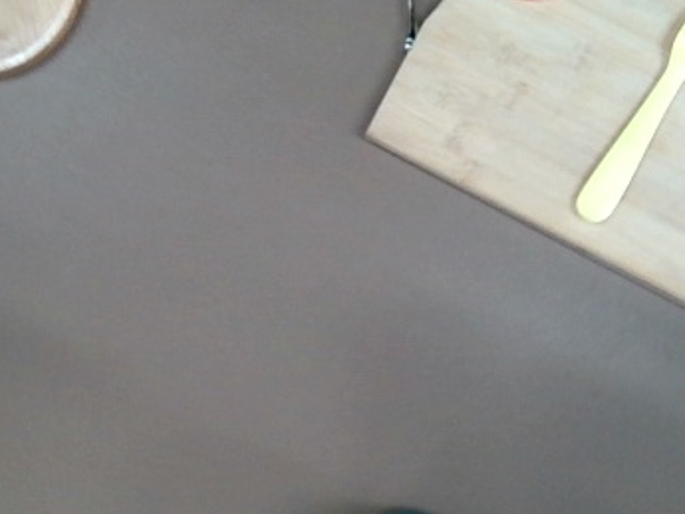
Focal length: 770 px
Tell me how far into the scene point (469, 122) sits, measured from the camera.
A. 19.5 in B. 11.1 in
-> A. 19.5 in
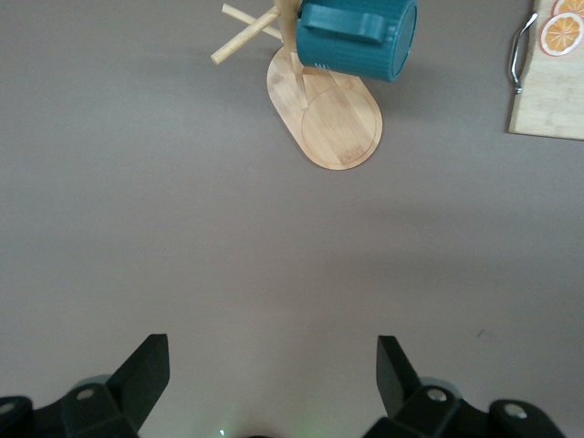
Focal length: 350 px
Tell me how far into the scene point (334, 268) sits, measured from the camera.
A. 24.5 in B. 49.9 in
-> A. 24.5 in
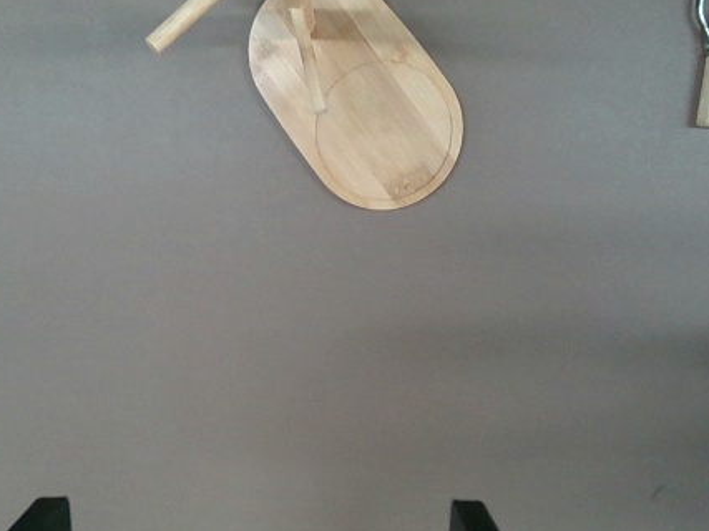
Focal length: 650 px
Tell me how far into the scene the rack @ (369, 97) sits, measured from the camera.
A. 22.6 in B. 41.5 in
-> A. 22.6 in
